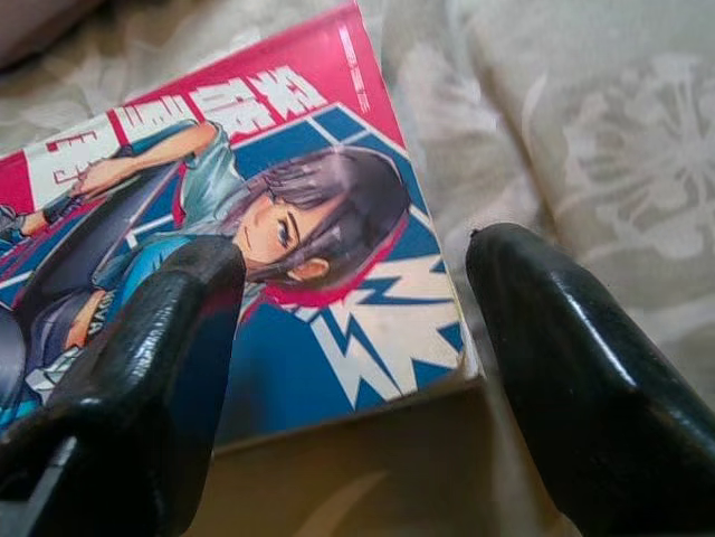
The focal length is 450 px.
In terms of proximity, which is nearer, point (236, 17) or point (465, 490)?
point (465, 490)

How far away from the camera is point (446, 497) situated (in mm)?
90

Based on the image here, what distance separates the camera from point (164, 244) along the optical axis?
13.9 cm

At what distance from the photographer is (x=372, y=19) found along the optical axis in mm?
169

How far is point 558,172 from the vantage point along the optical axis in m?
0.114

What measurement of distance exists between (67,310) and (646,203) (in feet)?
0.535

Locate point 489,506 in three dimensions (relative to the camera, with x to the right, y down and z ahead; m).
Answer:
(0.027, 0.046, 0.087)

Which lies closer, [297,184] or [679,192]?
[679,192]

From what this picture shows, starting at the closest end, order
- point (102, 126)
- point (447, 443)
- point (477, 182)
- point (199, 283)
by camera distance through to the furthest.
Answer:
point (199, 283) < point (447, 443) < point (477, 182) < point (102, 126)

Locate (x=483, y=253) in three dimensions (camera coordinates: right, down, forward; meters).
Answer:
(0.029, -0.003, 0.098)

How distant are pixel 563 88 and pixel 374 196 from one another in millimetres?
64

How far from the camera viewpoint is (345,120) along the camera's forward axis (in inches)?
5.43

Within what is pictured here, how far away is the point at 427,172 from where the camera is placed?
0.126 meters

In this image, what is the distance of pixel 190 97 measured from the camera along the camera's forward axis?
0.574 ft

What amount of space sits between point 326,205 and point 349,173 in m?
0.011

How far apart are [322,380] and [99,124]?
158 millimetres

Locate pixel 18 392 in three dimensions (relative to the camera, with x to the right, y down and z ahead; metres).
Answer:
(-0.095, 0.035, 0.128)

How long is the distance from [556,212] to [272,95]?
10.4 centimetres

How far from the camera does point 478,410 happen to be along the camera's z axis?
0.312 feet

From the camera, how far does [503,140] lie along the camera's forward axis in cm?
12.3

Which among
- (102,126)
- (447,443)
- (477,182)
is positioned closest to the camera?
(447,443)

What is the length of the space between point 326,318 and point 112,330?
0.051 meters
